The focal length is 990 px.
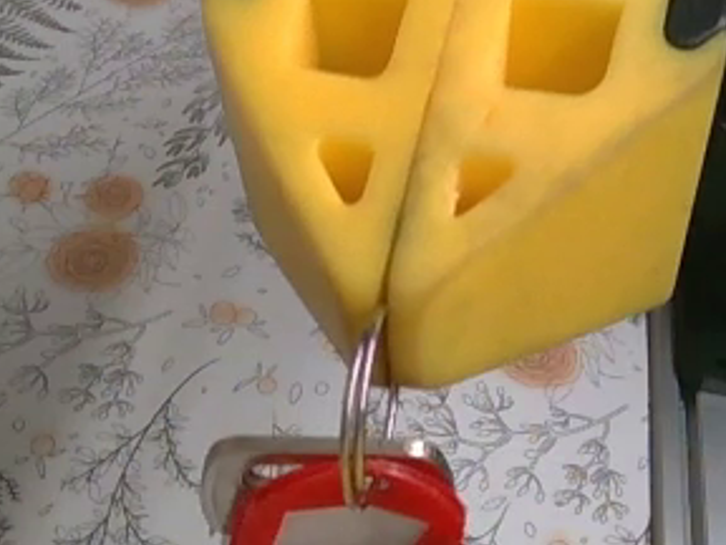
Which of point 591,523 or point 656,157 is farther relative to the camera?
point 591,523

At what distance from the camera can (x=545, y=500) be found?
38.7cm

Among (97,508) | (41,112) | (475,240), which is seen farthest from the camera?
(41,112)

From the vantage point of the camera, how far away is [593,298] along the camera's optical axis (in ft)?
0.319

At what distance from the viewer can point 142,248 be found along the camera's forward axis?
0.456 m

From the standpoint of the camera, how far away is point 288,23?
9.3cm

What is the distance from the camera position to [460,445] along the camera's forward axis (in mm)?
401

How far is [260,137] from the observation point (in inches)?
3.55

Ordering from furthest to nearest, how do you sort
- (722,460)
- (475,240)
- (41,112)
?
1. (41,112)
2. (722,460)
3. (475,240)

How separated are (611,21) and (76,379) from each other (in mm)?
351

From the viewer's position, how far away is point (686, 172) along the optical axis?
92 millimetres

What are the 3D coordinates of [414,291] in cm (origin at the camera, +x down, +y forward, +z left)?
(0.2, 8.2, -0.4)

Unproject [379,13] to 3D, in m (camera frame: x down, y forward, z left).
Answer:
(-0.025, 0.095, -0.002)

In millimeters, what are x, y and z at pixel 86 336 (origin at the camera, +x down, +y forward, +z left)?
(27, 420, 115)

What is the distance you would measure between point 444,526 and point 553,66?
0.046 m

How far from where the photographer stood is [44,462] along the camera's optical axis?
0.378 meters

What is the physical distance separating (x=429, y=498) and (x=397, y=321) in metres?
0.020

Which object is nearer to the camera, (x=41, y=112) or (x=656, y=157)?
(x=656, y=157)

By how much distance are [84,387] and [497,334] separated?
33.8cm

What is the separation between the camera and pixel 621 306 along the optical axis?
10.2cm

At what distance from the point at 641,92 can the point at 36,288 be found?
387mm

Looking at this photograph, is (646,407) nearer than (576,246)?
No
